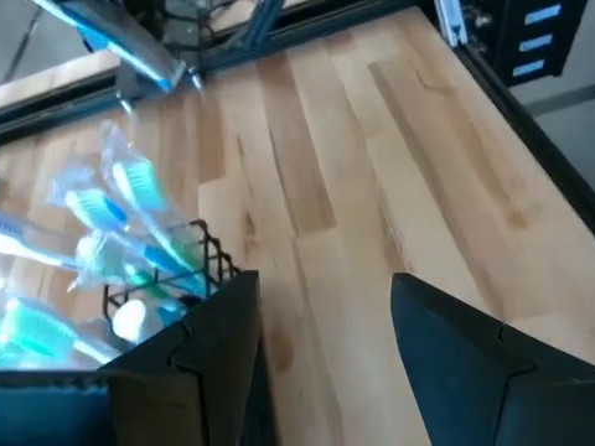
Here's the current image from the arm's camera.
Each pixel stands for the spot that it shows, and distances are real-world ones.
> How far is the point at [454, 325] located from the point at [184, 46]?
0.567 metres
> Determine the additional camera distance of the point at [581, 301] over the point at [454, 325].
0.208 metres
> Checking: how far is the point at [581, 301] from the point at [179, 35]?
0.545 metres
